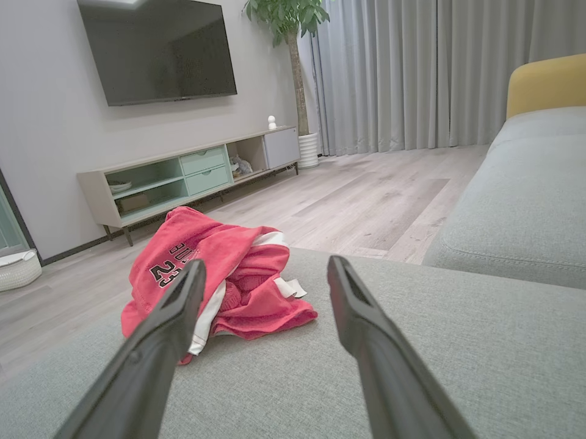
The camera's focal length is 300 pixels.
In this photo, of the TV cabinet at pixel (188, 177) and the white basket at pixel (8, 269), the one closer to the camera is the white basket.
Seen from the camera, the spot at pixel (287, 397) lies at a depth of 0.24 m.
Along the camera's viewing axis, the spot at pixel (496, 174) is 0.86 m out.
